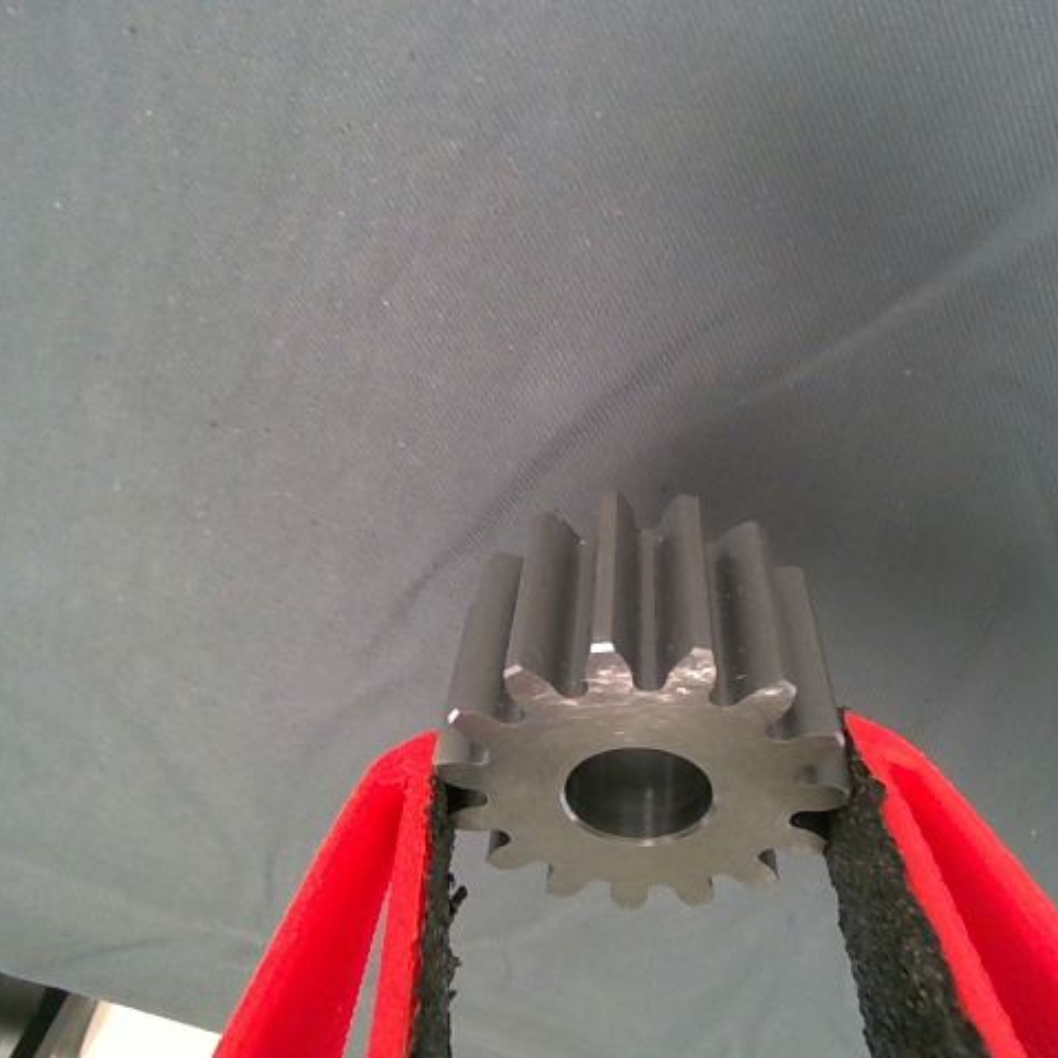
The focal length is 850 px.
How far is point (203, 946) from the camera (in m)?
0.266
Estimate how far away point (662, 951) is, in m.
0.257
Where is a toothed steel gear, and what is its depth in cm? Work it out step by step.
Pixel: (644, 732)
Endpoints: (437, 755), (821, 656)
Span in pixels = √((821 - 437)² + (755 - 656)²) = 397 px
Actual span ≈ 4.0 cm
Distance = focal length · actual span / span in pixels = 850 · 4.0 / 397 = 8.6 cm
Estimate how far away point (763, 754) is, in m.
0.082
